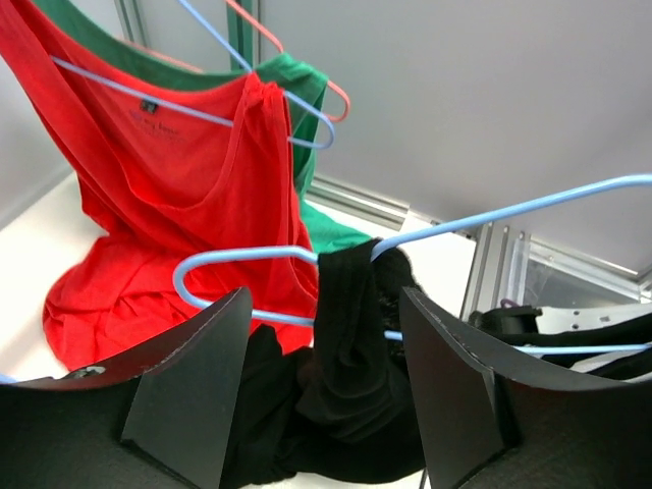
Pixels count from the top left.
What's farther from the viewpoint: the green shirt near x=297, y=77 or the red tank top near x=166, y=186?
The red tank top
